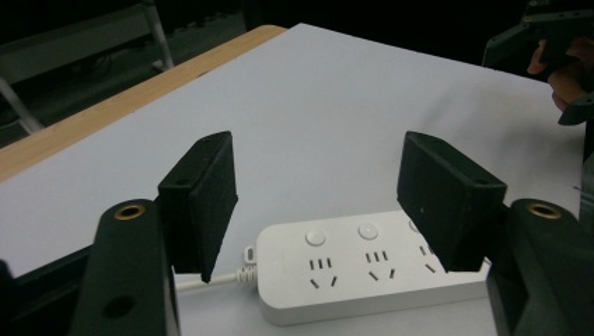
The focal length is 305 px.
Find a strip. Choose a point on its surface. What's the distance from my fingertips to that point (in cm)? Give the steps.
Where the fingertips would meet: at (310, 155), depth ≈ 10.8 cm
Strip: at (364, 271), depth ≈ 21.9 cm
Ahead = object depth − fingertip depth = 21.9 − 10.8 = 11.1 cm
Right of the fingertips ≈ 4.4 cm
Down from the fingertips ≈ 7.9 cm
Distance = √(ahead² + right² + down²) = √(11.1² + 4.4² + 7.9²) = 14.3 cm
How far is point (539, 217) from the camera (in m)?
0.07
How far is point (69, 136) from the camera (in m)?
0.40
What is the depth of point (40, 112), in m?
1.69
